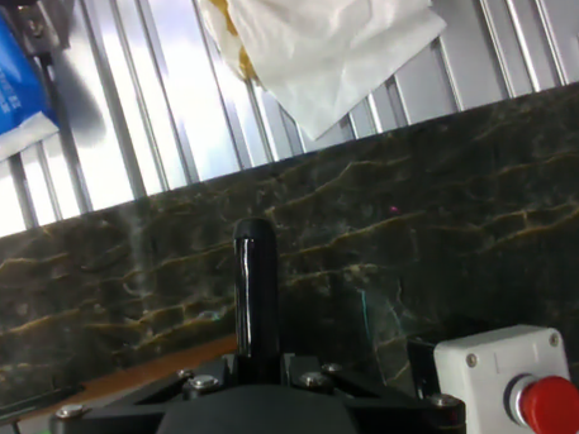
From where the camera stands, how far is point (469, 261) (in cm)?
41.6

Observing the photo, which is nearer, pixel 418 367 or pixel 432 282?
pixel 418 367

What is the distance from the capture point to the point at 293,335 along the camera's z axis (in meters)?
0.41

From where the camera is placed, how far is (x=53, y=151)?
0.41 metres

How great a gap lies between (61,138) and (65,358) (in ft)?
0.52

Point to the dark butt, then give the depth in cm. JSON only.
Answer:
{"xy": [254, 289], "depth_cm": 15.9}

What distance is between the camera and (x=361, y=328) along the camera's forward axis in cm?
41.1

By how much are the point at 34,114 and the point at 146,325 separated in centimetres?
16.2

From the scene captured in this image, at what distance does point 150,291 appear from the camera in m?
0.41

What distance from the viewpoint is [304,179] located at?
41.3cm

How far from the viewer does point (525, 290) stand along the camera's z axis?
16.48 inches

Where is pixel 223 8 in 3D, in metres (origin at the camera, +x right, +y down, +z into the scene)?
(-0.045, -0.143, 0.388)

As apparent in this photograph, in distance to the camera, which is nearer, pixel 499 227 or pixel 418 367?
pixel 418 367

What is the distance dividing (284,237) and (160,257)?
9.0cm

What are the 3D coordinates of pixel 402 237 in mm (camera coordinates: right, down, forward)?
(81, 14, 414)

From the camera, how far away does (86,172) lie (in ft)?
1.34

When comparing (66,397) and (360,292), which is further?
(360,292)

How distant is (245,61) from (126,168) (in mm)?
115
